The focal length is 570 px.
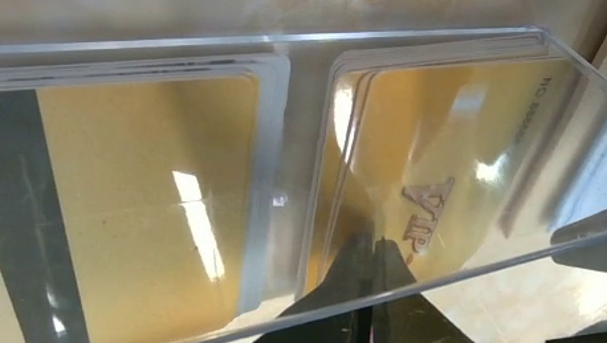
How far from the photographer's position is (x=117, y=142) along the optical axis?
113 mm

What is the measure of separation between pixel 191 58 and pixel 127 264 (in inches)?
2.00

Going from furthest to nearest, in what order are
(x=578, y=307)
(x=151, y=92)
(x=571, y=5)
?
(x=578, y=307) → (x=571, y=5) → (x=151, y=92)

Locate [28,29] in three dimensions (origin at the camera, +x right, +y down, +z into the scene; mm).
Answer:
(-44, -23, 99)

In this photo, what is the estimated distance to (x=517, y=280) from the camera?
23.7 centimetres

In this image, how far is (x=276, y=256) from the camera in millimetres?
150

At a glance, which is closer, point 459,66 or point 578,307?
point 459,66

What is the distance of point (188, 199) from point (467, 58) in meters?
0.070

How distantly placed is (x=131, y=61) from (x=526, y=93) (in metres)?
0.091

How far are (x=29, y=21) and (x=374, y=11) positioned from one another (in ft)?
0.205

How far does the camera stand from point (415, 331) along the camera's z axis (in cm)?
8.4

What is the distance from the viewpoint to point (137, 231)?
128mm

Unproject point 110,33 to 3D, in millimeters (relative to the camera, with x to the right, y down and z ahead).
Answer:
(-33, -24, 104)

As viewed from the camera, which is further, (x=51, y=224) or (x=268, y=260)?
(x=268, y=260)

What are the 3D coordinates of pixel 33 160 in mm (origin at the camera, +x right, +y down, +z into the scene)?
(-48, -2, 109)

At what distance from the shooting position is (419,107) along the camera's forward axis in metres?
0.130

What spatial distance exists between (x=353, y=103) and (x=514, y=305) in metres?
0.173

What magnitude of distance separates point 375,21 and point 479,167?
2.00 inches

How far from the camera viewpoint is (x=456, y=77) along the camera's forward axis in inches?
5.05

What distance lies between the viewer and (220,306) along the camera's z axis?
0.154 metres

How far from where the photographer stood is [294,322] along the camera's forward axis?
0.299 feet

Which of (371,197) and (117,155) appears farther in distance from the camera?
(371,197)

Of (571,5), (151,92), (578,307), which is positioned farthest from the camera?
(578,307)
